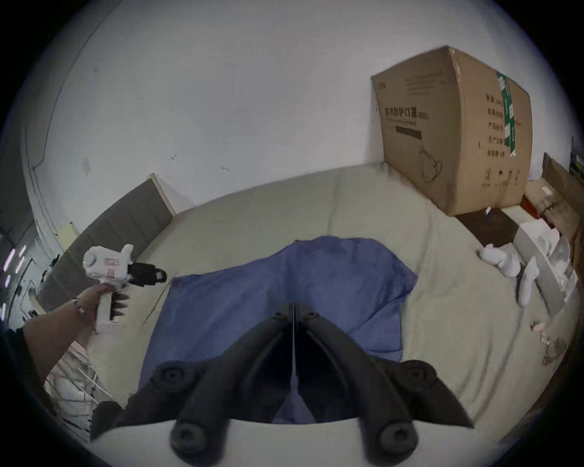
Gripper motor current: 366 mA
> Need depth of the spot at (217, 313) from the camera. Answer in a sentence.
From the lens, the spot at (217, 313) is about 0.336 m away.
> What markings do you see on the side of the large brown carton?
Dark printed characters and a mask drawing
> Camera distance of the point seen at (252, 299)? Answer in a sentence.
The range from the camera to the point seen at (252, 299) is 0.346 m.
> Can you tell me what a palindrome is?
A palindrome is a word or phrase that reads the same forwards and backwards, such as 'level'.
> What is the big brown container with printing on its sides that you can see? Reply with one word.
Box
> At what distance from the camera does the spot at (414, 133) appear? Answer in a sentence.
The image puts the spot at (414, 133) at a depth of 0.462 m.
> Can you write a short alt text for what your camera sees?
A dark blue cloth lies on a pale covered surface, with a large carton to the right and a hand holding a device at the left.
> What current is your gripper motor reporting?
366 mA
